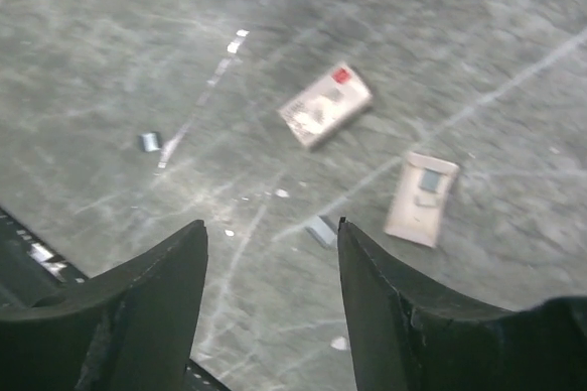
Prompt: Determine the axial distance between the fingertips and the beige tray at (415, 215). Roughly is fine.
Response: 0.06 meters

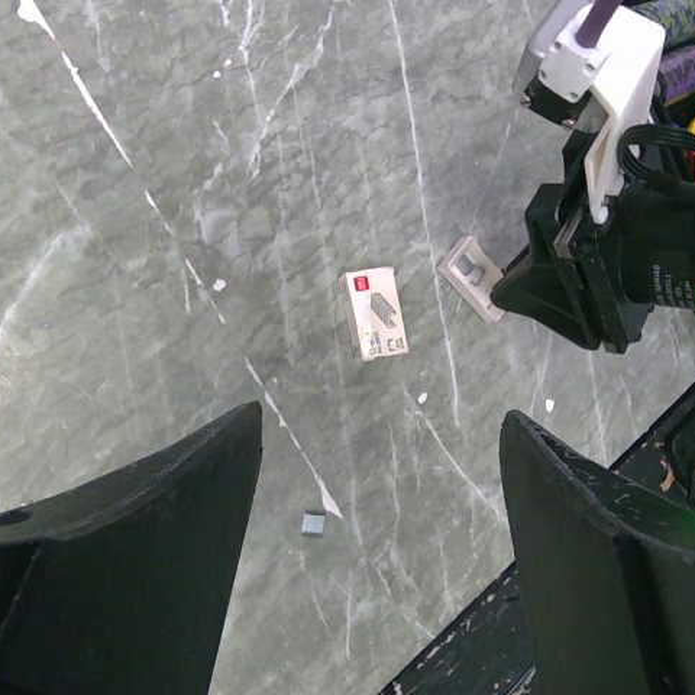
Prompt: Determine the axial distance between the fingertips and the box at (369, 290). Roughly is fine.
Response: 0.16 meters

